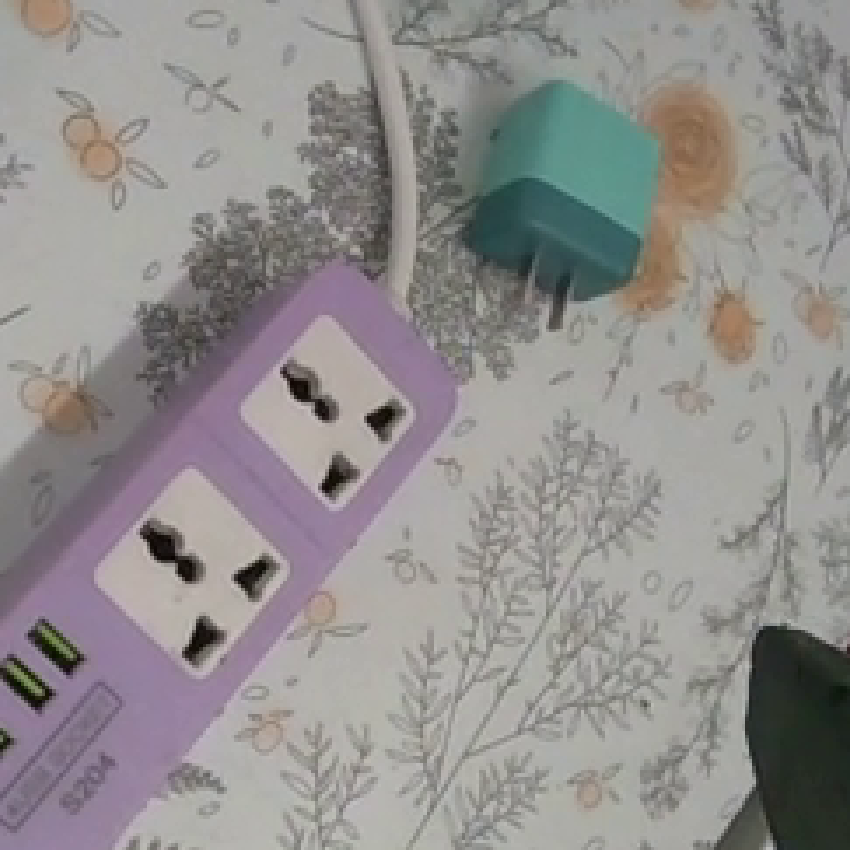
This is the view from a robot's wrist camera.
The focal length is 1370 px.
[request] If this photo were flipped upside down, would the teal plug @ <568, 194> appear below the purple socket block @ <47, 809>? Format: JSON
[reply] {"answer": "yes"}
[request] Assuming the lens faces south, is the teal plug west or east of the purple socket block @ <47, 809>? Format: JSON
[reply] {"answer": "west"}
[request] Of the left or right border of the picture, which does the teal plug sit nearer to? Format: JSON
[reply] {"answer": "right"}
